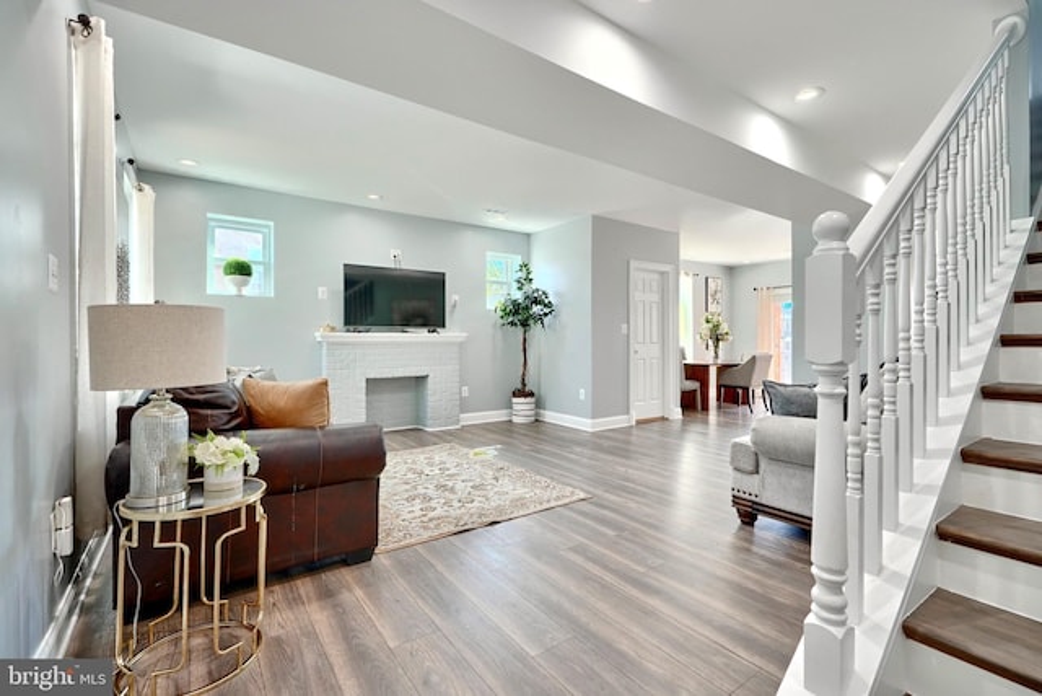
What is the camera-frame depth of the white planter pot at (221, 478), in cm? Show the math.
Opposite edges: (203, 480), (243, 480)
Real size parallel to the image plane: about 13.6 cm
Size in the image = 243 - 203 = 40 px
Focal length: about 480 px
Depth = focal length * real size / size in the image = 480 * 13.6 / 40 = 163.2 cm
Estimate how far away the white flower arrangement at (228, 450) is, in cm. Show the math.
Opposite edges: (188, 450), (258, 456)
Real size parallel to the image plane: about 23.6 cm
Size in the image = sqrt((258 - 188)^2 + (456 - 450)^2) = 70 px
Depth = focal length * real size / size in the image = 480 * 23.6 / 70 = 161.8 cm
